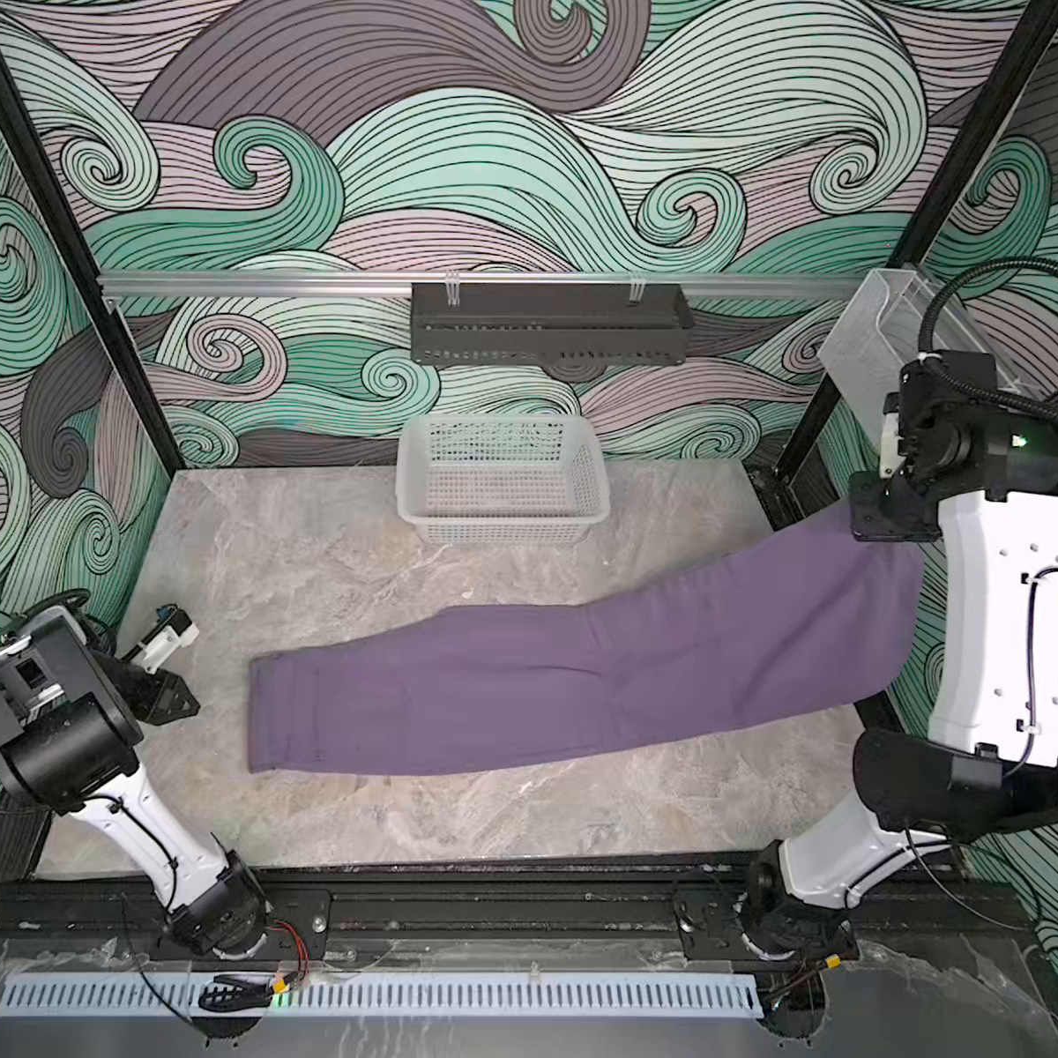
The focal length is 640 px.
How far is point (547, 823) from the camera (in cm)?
82.8
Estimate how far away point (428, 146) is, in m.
0.84
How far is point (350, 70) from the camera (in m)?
0.78
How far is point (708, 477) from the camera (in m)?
1.22
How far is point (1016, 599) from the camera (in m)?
0.42
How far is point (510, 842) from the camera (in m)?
0.81
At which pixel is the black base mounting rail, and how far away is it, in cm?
(25, 926), 75.9 cm
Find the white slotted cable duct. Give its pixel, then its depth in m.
(132, 998), 0.706 m
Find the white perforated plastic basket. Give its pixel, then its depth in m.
(458, 478), 1.219 m
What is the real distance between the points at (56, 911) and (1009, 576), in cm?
100.5
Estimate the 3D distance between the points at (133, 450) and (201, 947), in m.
0.79
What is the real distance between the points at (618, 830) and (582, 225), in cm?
82.8
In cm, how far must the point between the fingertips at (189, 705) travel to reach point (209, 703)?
2.9
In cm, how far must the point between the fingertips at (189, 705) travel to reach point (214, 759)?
8.3
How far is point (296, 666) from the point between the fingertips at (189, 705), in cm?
15.4
